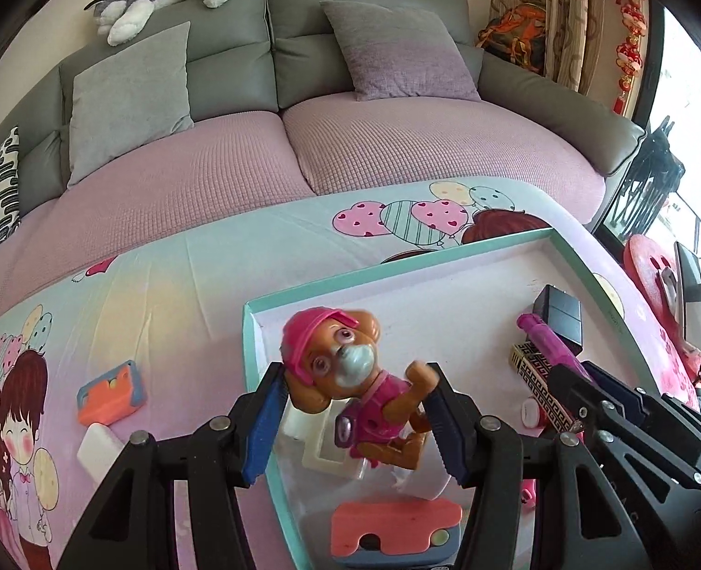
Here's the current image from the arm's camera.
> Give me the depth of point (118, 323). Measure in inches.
Around 8.0 inches
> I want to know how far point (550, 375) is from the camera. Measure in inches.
Around 4.7 inches
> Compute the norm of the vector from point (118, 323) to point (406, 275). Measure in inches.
Around 10.4 inches
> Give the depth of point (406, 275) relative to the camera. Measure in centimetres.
Around 21.3 centimetres
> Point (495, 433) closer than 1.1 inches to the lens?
No
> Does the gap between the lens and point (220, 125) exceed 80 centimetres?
No
